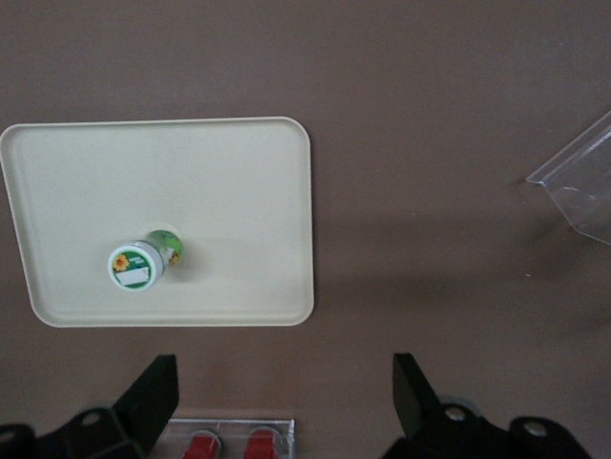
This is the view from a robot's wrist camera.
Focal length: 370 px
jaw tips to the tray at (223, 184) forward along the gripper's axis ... 31.9 centimeters
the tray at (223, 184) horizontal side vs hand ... left
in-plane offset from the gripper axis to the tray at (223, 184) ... left by 10.0 centimeters; up by 7.1 centimeters
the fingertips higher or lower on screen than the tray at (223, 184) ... lower
